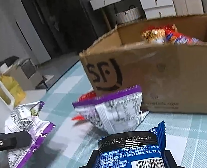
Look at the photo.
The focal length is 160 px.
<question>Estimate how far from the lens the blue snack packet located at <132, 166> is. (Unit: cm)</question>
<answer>roughly 9 centimetres</answer>
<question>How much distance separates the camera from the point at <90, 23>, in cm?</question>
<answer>roughly 225 centimetres</answer>
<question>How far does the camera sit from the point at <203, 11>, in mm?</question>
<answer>roughly 1363 millimetres</answer>
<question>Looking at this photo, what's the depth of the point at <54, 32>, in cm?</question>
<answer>roughly 286 centimetres</answer>
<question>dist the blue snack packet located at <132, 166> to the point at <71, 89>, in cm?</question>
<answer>roughly 36 centimetres</answer>
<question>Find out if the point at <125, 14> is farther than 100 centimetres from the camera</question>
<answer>yes</answer>
